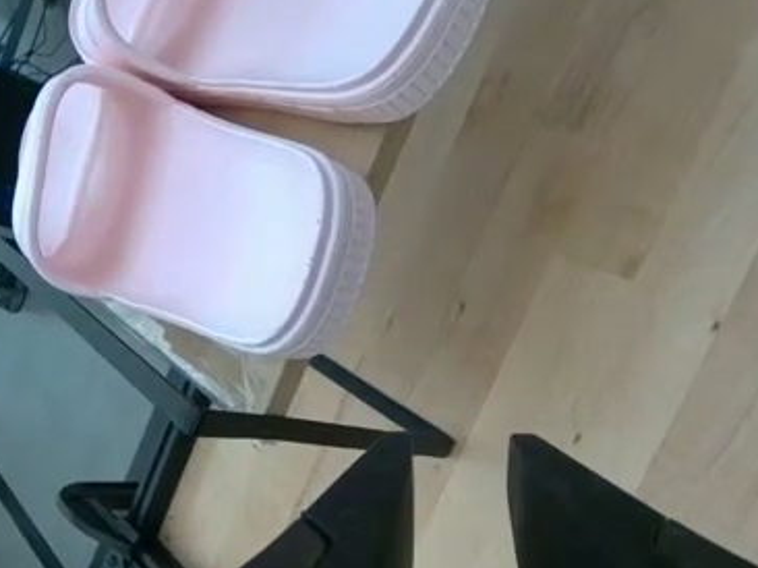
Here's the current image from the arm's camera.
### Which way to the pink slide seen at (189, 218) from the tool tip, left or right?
Relative to my fingers, the pink slide seen at (189, 218) is on my left.

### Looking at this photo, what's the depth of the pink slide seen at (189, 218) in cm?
The distance between the lens and the pink slide seen at (189, 218) is 27 centimeters.

